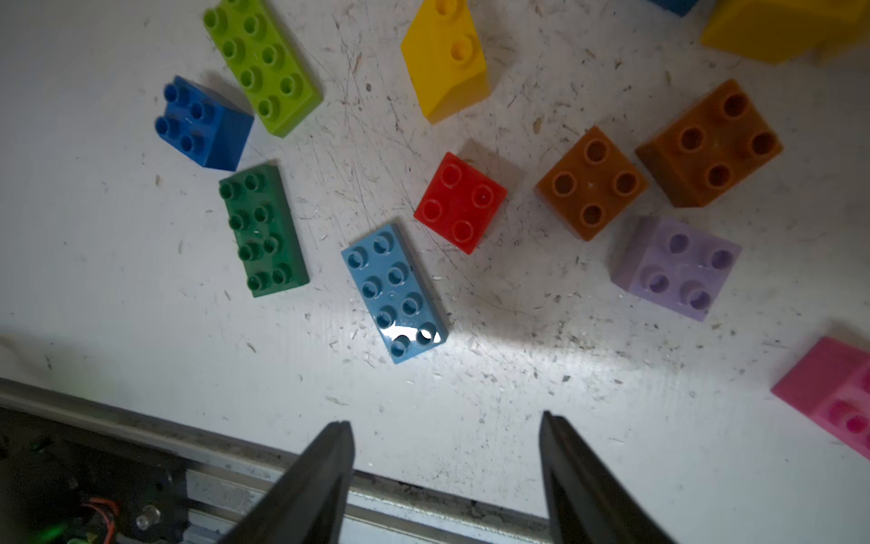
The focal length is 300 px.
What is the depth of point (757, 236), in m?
0.138
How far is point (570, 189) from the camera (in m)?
0.126
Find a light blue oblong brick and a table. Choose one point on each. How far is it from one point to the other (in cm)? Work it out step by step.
Light blue oblong brick: pixel (392, 293), depth ≈ 15.9 cm
Table: pixel (563, 400), depth ≈ 16.0 cm
Offset across the image ≈ 10.4 cm
Depth offset = 16.0 - 15.9 = 0.1 cm
Total distance = sqrt(offset across the image^2 + depth offset^2) = sqrt(10.4^2 + 0.1^2) = 10.4 cm
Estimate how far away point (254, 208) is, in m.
0.168
